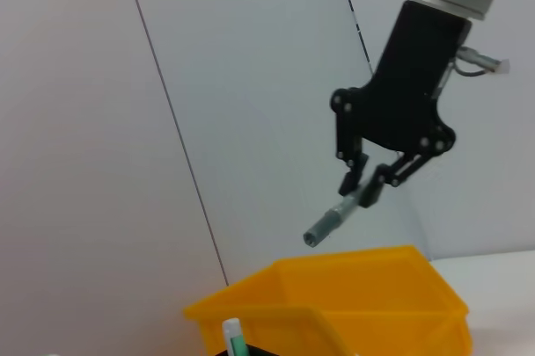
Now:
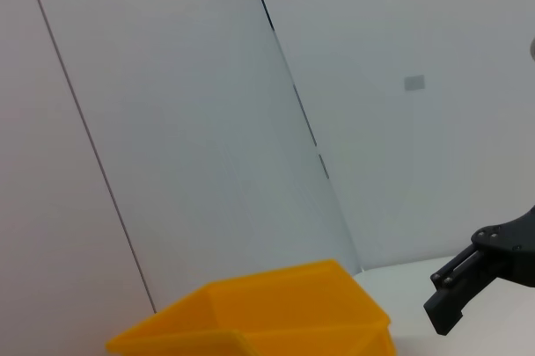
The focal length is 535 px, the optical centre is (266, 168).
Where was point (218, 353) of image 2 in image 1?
[294, 328]
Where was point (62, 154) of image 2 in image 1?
[148, 126]
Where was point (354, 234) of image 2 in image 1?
[426, 222]
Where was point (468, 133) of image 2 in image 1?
out of view
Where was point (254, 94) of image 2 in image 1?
[331, 75]
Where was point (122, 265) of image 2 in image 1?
[199, 236]
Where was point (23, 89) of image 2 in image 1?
[114, 62]
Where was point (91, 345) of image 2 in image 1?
[168, 310]
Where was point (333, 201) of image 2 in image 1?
[405, 187]
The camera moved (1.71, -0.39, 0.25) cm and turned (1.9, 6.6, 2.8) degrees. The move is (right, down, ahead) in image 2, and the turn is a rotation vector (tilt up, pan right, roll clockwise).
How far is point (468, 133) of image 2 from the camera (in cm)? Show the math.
In image 1: out of view, so can't triangulate
Estimated depth ≈ 76.5 cm
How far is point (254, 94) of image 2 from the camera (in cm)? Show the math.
In image 1: (331, 75)
Lens distortion: small
Without the rotation = (331, 75) rotated by (-1.9, -6.6, -2.8) degrees = (265, 92)
Disparity in x = 265 − 254 = 11 px
Pixels from centre = 265 − 266 = -1 px
Depth = (focal length × move right − pixels from centre × move ahead) / disparity = (535 × 1.71 − (-1) × 0.25) / 11 = (914.85 − (-0.25)) / 11 = 915.1 / 11 = 83.2 cm
